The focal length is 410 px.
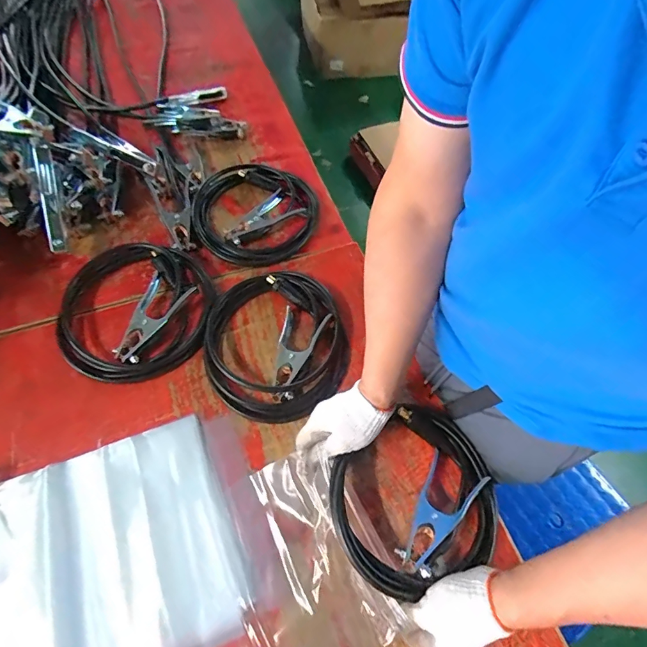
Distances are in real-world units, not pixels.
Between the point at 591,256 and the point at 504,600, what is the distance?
35.4cm

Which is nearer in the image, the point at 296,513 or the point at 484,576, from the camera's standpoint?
the point at 484,576

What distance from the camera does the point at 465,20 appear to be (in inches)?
9.90

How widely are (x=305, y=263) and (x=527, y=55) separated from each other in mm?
547

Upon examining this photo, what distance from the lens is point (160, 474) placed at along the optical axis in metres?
0.56

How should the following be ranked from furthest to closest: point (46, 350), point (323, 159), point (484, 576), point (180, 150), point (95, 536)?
point (323, 159) > point (180, 150) > point (46, 350) > point (95, 536) > point (484, 576)

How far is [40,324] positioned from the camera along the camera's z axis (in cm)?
68.0

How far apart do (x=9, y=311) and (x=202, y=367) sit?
33.9 cm

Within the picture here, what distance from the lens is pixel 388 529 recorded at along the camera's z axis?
540 mm

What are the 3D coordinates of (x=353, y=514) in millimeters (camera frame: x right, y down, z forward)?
(41, 256, 546)

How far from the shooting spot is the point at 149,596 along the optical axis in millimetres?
498

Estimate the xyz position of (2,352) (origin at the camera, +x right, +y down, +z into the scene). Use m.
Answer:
(-0.519, 0.047, 0.664)

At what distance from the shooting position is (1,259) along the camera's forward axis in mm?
717

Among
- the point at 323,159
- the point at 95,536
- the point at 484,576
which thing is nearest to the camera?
the point at 484,576

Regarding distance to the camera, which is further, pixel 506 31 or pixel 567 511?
pixel 567 511

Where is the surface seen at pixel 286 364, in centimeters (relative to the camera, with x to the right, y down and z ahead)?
(-5.7, 6.3, 63.5)

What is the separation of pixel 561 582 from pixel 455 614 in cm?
11.9

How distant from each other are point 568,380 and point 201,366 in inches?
20.12

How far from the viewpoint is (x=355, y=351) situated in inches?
26.71

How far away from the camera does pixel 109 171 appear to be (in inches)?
31.76

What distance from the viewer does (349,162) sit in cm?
200.9

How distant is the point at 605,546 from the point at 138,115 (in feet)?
3.55

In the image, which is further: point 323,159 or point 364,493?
point 323,159
